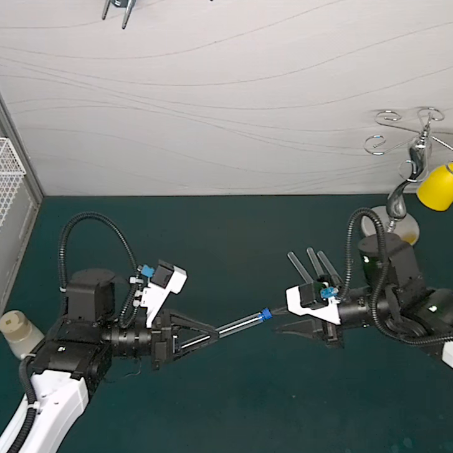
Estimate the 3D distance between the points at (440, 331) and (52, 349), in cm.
48.3
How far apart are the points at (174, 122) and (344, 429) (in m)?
0.76
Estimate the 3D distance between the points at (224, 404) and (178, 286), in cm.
33.6
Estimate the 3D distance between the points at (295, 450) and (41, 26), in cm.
95.6
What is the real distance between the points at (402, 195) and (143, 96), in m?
0.64
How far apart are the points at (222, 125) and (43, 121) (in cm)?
42.3
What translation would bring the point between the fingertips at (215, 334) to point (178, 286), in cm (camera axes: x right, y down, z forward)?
-5.2, -7.7, -3.6
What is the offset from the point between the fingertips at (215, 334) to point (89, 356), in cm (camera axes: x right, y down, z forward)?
-15.3, 0.1, -12.3
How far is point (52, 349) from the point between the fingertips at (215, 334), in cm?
23.3
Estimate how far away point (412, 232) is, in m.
1.15
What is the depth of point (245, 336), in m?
0.70
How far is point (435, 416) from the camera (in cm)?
86.5
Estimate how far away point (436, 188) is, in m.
1.03
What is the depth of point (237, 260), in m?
1.09
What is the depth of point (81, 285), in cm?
60.8
